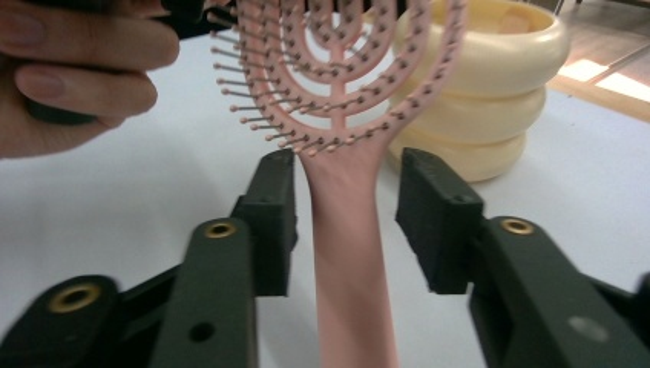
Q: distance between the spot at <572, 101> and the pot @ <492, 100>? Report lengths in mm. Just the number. 195
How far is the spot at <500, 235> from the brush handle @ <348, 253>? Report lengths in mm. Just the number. 41
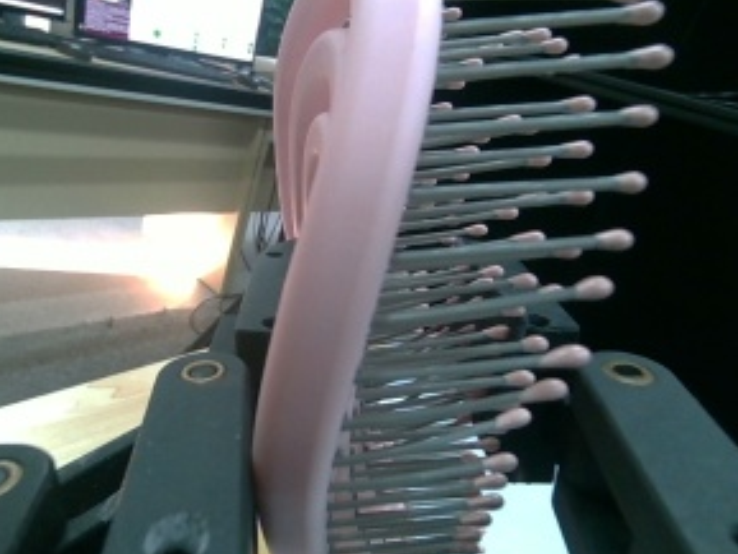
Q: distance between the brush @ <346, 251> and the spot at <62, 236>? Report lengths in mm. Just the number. 1736
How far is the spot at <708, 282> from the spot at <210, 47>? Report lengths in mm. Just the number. 1612
